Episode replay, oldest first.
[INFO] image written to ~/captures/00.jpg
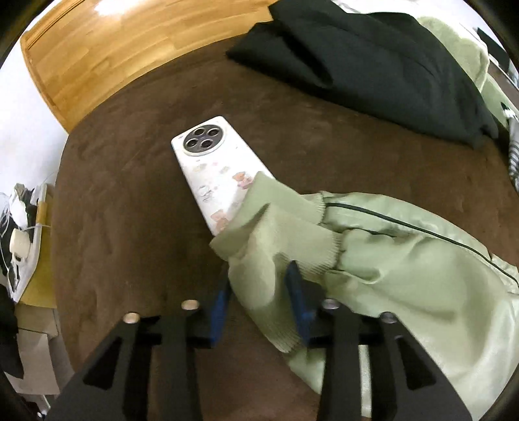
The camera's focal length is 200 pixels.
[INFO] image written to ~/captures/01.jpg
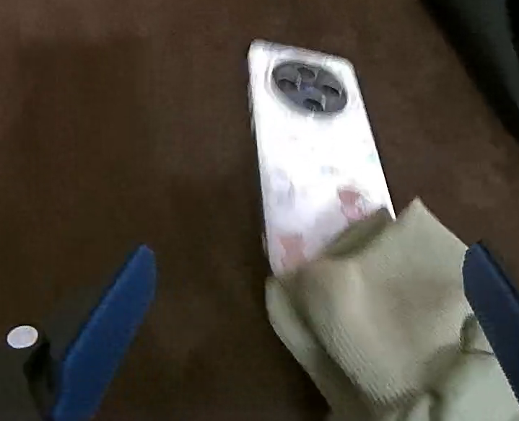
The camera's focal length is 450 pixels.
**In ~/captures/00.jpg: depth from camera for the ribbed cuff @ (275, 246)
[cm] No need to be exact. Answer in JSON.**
{"answer_cm": 13}

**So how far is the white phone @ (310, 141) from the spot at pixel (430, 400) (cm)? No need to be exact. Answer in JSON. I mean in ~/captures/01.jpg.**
{"answer_cm": 16}

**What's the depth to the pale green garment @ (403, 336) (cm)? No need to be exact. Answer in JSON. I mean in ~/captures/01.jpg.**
{"answer_cm": 16}

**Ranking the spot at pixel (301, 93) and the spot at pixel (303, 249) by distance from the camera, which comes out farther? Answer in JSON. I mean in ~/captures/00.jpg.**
{"answer": "spot at pixel (301, 93)"}

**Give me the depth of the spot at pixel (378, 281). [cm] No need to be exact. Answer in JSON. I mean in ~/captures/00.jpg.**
{"answer_cm": 11}

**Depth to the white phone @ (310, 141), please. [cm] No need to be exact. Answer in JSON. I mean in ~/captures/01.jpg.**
{"answer_cm": 26}

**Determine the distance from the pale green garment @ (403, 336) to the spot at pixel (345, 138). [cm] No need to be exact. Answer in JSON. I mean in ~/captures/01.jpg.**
{"answer_cm": 14}

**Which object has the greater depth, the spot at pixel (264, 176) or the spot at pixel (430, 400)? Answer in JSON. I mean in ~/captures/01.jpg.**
{"answer": "spot at pixel (264, 176)"}

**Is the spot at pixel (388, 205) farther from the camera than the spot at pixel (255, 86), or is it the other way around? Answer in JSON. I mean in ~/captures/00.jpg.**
{"answer": "spot at pixel (255, 86)"}

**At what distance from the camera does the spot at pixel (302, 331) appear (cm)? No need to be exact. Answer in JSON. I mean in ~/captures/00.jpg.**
{"answer_cm": 7}

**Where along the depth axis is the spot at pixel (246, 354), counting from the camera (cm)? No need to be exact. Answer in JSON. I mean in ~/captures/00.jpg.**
{"answer_cm": 13}

